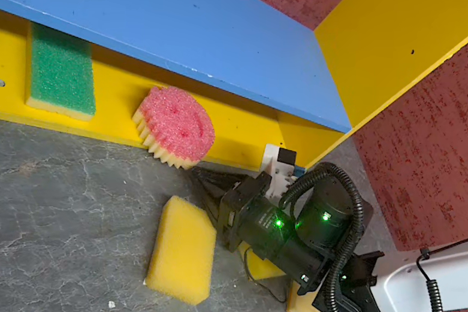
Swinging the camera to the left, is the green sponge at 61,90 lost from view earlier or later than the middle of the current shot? Later
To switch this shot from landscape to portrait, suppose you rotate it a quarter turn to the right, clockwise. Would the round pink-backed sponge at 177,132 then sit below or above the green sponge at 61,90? Below
